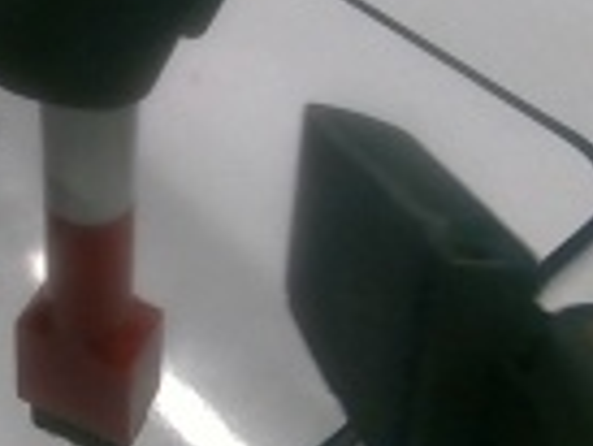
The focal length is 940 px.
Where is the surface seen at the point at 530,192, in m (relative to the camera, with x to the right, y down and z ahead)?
(0.050, -0.007, 0.227)

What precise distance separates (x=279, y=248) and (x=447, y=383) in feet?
0.40

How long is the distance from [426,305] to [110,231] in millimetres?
34

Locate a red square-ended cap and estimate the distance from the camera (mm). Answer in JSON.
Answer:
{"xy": [93, 339], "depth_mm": 110}

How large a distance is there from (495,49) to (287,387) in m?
0.12

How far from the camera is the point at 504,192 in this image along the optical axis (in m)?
0.23

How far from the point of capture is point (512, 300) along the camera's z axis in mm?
79

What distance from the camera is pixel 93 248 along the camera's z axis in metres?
0.10

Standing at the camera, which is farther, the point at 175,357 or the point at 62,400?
the point at 175,357

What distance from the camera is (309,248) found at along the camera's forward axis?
0.10 meters

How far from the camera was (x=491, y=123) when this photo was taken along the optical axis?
24.0 centimetres

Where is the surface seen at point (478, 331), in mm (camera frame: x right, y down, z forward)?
(13, 8, 80)

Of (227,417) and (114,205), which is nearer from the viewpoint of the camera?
(114,205)

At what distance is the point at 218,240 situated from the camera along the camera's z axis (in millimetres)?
201

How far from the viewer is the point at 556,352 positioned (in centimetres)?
7.4

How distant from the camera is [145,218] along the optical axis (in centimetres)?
20.0

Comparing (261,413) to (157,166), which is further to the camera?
(157,166)

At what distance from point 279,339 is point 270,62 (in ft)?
0.27
